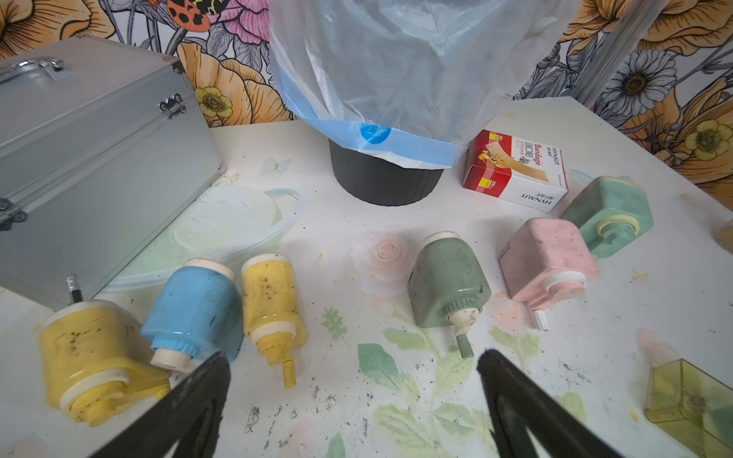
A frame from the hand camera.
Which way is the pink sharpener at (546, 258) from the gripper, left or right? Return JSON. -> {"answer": "right"}
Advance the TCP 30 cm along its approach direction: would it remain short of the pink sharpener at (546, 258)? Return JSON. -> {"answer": false}
